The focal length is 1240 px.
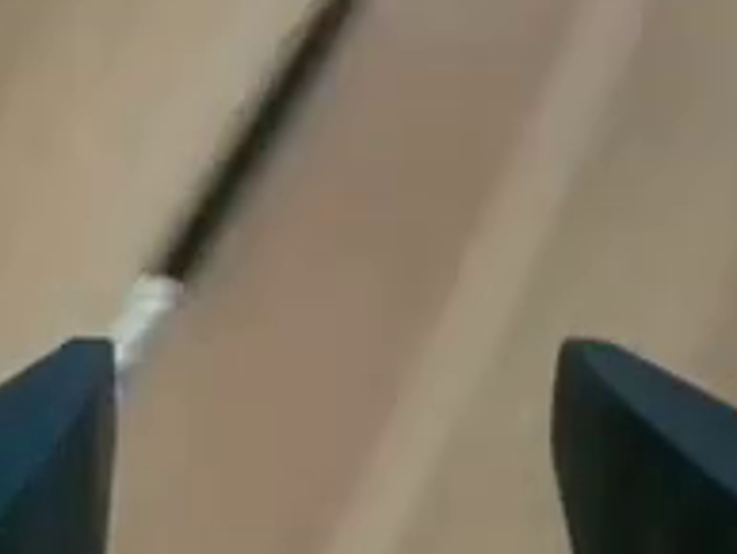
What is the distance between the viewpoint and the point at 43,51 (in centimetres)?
28.2

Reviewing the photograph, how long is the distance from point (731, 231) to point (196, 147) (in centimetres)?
11.0

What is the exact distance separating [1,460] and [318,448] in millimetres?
164

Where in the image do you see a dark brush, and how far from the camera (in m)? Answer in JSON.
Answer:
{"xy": [265, 127], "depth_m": 0.267}

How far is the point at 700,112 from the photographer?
9.98 inches

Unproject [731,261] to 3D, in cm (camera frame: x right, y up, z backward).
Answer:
(6.7, 0.3, -24.2)

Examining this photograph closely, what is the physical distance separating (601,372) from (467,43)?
0.577 ft

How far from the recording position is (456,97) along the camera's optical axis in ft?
0.862

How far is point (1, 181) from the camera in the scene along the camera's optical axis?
272 millimetres

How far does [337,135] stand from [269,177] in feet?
0.056

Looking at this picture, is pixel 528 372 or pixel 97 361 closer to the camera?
pixel 97 361

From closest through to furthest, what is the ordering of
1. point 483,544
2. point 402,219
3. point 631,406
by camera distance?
point 631,406
point 483,544
point 402,219

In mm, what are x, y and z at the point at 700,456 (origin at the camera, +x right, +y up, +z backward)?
(21, -12, -85)

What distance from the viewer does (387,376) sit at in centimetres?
24.3

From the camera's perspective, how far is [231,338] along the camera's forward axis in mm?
251

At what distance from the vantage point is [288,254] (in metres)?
0.256

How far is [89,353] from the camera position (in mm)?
100

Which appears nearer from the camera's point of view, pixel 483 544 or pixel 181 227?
pixel 483 544
